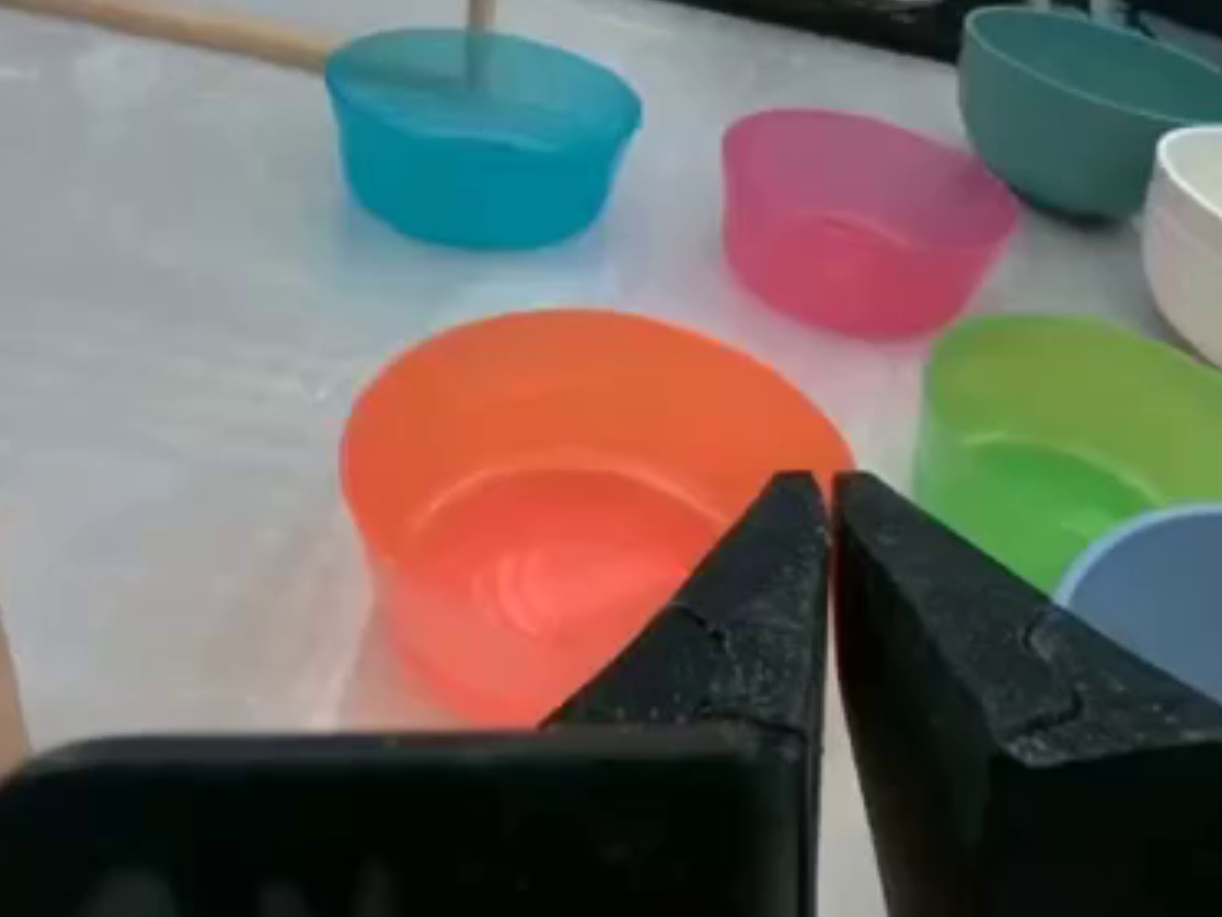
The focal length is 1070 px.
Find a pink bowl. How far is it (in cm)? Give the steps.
Pixel: (839, 261)
Edge pixels: (728, 175), (982, 274)
Span in the image = √((982 − 728)² + (274 − 175)²) = 273 px
True span ≈ 10.2 cm
Depth = focal length × true span ÷ span in the image = 1070 × 10.2 ÷ 273 = 40.0 cm
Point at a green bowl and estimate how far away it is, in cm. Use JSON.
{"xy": [1088, 428], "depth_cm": 35.7}
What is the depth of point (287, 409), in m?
0.299
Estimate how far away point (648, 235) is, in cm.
42.7
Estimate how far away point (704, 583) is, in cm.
7.9
